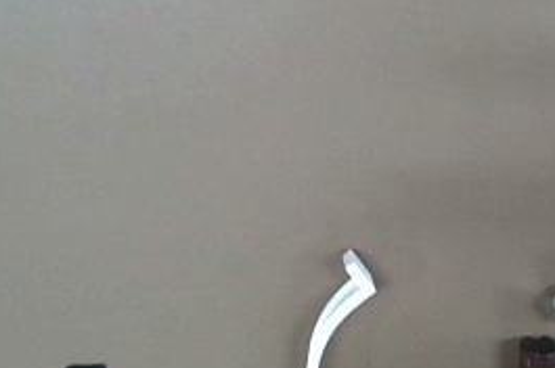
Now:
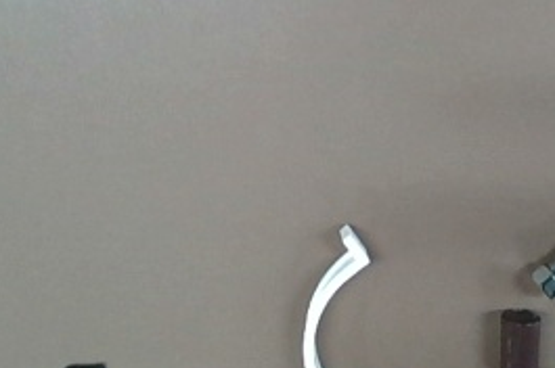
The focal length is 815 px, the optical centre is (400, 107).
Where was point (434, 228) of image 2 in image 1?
[445, 252]
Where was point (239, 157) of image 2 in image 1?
[232, 179]
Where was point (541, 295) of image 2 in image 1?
out of view
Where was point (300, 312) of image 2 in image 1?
[302, 343]
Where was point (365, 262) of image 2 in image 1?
[371, 290]
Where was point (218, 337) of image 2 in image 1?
out of view
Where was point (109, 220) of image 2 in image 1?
[92, 250]
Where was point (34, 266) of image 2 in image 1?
[12, 301]
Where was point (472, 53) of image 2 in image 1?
[483, 61]
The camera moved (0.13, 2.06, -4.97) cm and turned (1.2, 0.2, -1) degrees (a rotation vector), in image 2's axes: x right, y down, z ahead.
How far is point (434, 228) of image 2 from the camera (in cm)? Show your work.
Same point in image 1: (445, 252)
Lens distortion: small
With the camera's turn undone = (445, 252) rotated by (-1.2, -0.2, 1) degrees = (440, 270)
Shift in y = 270 - 228 = 42 px
Pixels from centre = 270 - 107 = 163 px
Depth = (focal length × move down - pixels from centre × move ahead) / shift = (815 × 2.06 - 163 × (-4.97)) / 42 = (1678.9 - (-810.11)) / 42 = 2489.01 / 42 = 59.3 cm
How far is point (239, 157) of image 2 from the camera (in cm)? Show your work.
Same point in image 1: (232, 179)
Lens distortion: small
With the camera's turn undone = (232, 179) rotated by (-1.2, -0.2, 1) degrees = (227, 193)
Shift in y = 193 - 157 = 36 px
Pixels from centre = 193 - 107 = 86 px
Depth = (focal length × move down - pixels from centre × move ahead) / shift = (815 × 2.06 - 86 × (-4.97)) / 36 = (1678.9 - (-427.42)) / 36 = 2106.32 / 36 = 58.5 cm
